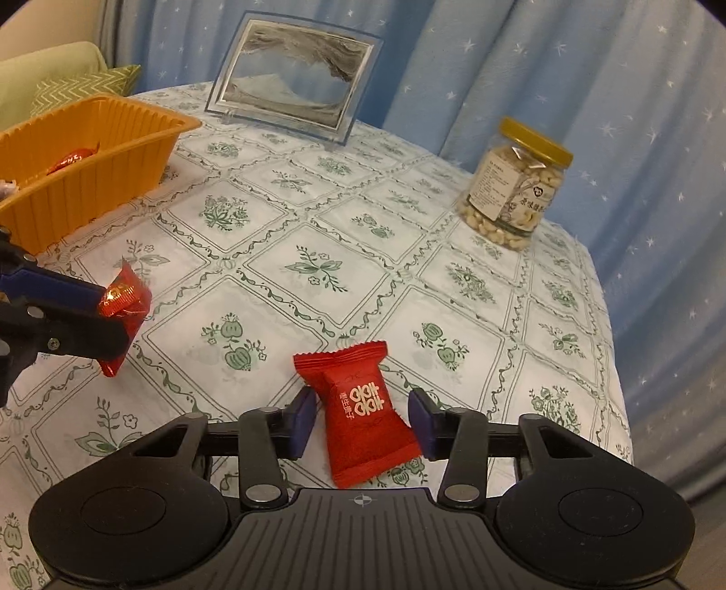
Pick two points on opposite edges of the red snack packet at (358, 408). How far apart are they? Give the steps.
True size ≈ 6.0 cm
Endpoints: (339, 350), (380, 473)
Size in pixels = √((380 − 339)² + (473 − 350)²) = 130 px
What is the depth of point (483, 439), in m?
0.077
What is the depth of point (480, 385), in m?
0.206
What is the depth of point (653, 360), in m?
0.526
